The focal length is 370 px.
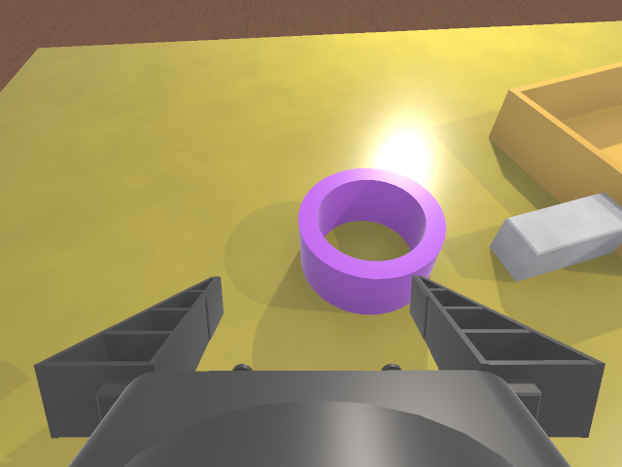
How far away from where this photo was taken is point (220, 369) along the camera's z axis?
0.245 m

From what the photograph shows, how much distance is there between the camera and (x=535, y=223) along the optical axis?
0.886ft

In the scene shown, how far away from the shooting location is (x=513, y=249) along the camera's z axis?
0.275m

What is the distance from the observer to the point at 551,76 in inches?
18.41

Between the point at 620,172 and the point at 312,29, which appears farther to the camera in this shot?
the point at 312,29

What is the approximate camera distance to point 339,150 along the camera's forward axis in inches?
15.12

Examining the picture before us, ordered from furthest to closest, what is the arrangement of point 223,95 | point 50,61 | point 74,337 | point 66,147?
point 50,61
point 223,95
point 66,147
point 74,337

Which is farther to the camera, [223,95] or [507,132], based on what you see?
[223,95]

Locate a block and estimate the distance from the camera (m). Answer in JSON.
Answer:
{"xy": [559, 235], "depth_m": 0.262}

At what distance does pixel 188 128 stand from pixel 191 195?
10.6 centimetres

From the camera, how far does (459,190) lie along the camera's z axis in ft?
1.131

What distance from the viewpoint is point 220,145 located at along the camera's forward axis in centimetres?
39.3

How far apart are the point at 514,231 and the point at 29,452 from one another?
341mm

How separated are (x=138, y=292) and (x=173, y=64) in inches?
14.03

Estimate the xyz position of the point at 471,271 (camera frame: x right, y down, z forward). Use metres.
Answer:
(0.125, 0.030, 0.289)

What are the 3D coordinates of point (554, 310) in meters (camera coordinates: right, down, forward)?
(0.174, 0.055, 0.267)

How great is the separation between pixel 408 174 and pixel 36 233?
33.8cm

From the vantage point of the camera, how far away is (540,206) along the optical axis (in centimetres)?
33.0
